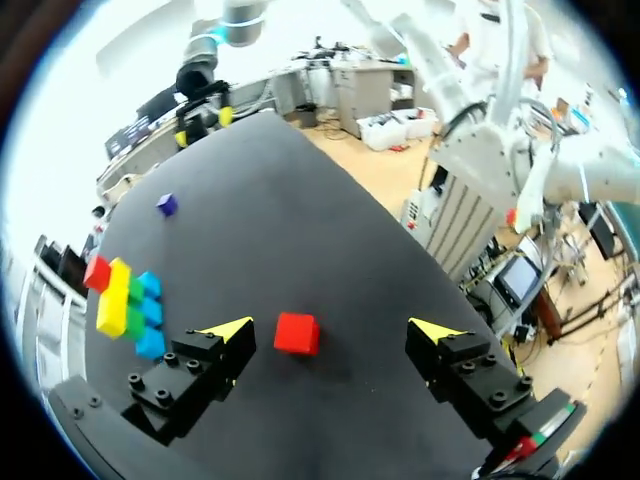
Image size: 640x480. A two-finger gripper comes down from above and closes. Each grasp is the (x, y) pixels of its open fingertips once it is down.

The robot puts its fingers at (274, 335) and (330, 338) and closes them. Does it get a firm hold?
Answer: Yes

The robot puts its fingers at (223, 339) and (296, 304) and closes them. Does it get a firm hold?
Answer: No

